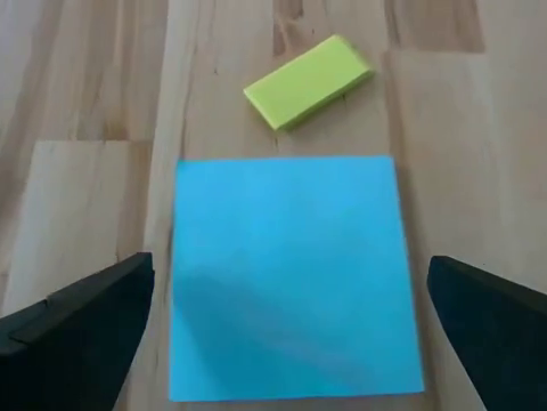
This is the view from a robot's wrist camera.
Need depth of the tiny yellow block near (307, 79) from the camera. No need to be exact. 140 millimetres.
Does the surface at (452, 343) appear closer to the camera than the surface at (169, 26) in this picture? Yes.
Given 300 millimetres, is the surface at (342, 69) nearer the camera than that? Yes.
Quick one: depth of the surface at (541, 160)? No need to be exact. 141 millimetres.
From where the camera stands, is the surface at (121, 351) or the surface at (536, 277) closer? The surface at (121, 351).
does the surface at (214, 387) sit further than 80 millimetres away from the lens Yes.
Distance, the tiny yellow block near (307, 79) to the surface at (452, 343)? No need to be exact. 101 millimetres.
